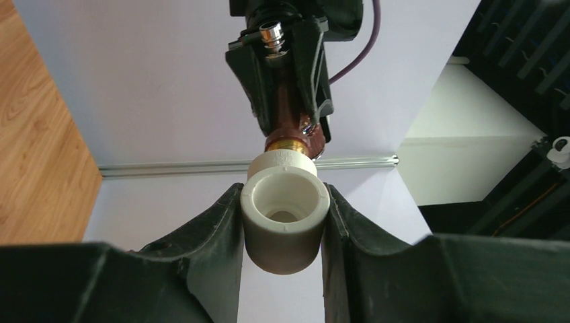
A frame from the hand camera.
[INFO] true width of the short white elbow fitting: 1.3in
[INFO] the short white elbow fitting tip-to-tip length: 2.2in
